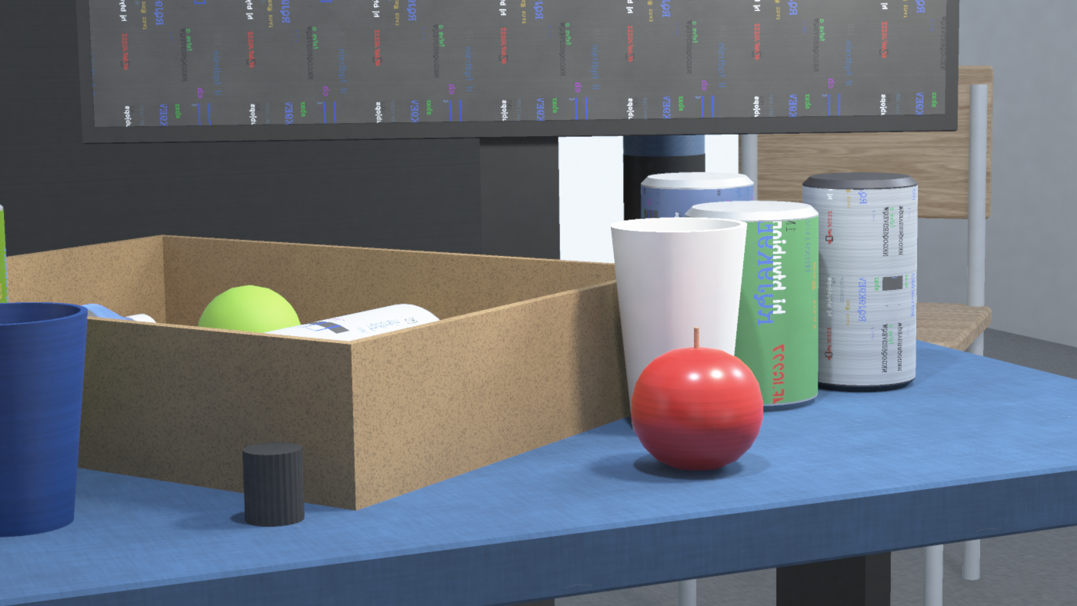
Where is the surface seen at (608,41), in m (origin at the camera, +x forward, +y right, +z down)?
(1.357, 0.048, -0.180)

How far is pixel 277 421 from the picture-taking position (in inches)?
35.27

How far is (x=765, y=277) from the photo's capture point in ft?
3.504

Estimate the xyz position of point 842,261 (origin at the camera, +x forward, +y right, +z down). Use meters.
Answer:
(1.121, 0.173, -0.023)

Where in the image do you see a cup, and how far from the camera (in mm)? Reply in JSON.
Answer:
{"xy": [676, 286], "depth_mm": 997}

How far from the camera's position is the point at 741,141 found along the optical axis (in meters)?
3.332

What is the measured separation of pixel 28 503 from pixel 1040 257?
16.733 ft

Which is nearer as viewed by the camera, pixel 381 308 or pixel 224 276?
pixel 381 308

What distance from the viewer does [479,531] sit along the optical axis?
2.748ft

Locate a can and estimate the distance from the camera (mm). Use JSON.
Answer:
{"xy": [865, 279], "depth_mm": 1120}

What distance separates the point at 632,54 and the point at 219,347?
53.2 centimetres

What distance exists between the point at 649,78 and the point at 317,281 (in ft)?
0.919

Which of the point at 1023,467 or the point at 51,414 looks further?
the point at 1023,467

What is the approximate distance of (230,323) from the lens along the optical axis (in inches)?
44.20

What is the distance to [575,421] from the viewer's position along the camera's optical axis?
1.029 m

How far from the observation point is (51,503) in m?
0.847

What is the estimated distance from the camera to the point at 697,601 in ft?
10.450

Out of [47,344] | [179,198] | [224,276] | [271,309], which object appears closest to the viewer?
[47,344]

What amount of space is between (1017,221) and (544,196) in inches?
180.29
